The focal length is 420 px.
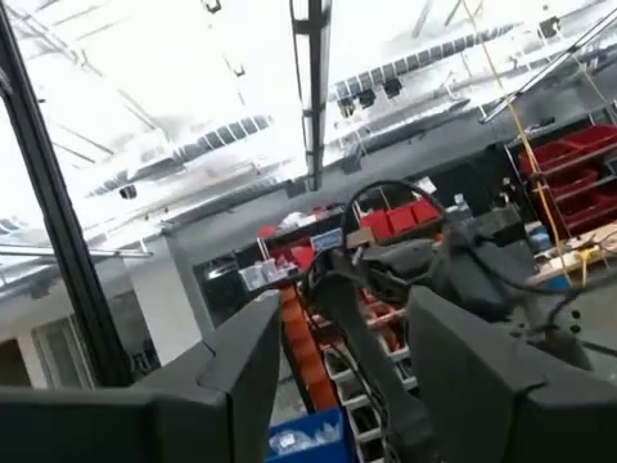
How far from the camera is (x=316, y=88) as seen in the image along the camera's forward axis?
2649 millimetres

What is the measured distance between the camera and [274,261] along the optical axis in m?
2.798

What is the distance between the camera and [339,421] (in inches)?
89.37

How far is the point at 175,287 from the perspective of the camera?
5008 millimetres

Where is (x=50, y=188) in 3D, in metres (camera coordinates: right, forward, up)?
(-0.372, 0.586, 0.062)

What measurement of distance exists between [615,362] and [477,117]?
10.375ft

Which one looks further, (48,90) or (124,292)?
(124,292)

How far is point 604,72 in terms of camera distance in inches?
188.22

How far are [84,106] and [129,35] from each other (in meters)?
0.810

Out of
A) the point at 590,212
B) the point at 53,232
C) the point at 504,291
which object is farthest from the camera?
the point at 590,212

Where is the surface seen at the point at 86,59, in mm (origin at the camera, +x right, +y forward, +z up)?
(-1475, 2707, 1140)

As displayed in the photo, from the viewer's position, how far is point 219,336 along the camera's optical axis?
2.98 inches

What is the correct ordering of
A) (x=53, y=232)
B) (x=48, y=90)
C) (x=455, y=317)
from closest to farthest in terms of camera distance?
(x=455, y=317)
(x=53, y=232)
(x=48, y=90)

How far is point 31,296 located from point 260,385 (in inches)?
219.53

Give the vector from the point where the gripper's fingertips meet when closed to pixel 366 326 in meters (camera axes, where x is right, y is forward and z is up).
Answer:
(0.080, 0.522, -0.125)

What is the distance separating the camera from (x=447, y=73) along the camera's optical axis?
4.644 metres

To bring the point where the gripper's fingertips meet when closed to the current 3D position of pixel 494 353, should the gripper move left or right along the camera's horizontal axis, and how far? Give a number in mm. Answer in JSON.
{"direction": "right", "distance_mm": 23}

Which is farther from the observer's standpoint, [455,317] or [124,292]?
[124,292]

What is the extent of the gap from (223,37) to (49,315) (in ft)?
12.091

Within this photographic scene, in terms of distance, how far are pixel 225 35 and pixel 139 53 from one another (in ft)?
1.990

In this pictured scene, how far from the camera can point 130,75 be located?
2.999 m

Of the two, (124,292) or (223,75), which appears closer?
(223,75)

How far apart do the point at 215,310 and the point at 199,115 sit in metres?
2.353

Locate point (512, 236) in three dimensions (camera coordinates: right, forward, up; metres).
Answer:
(1.085, 2.224, -0.025)

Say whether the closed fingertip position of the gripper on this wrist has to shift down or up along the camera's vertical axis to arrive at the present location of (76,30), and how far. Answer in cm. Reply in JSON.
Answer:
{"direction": "up", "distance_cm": 122.8}

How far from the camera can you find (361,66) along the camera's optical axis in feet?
12.973

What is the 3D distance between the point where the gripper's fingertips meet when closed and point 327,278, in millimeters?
541
